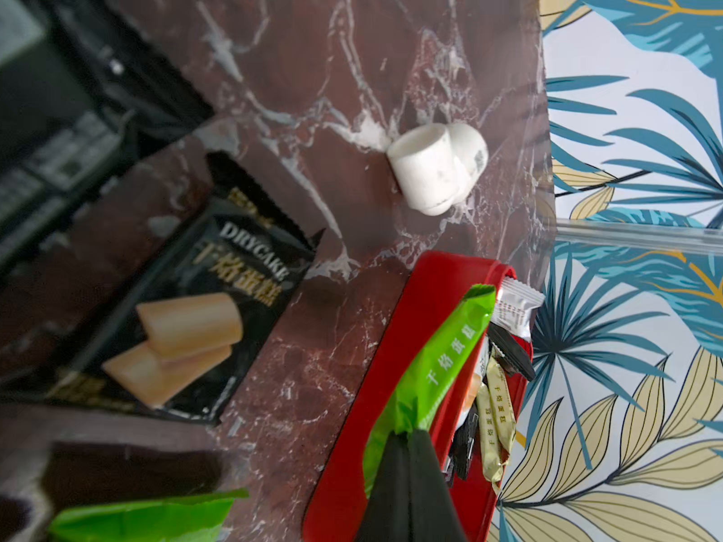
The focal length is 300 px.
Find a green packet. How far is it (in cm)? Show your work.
Position in the image: (429, 375)
Edges: (365, 490), (482, 284)
Apparent size = √((482 - 365)² + (490 - 284)²) = 237 px
True size ≈ 8.3 cm
Depth = focal length × true size / apparent size = 300 × 8.3 / 237 = 10.5 cm
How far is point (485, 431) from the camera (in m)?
0.26
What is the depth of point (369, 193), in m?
0.16
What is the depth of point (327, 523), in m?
0.15
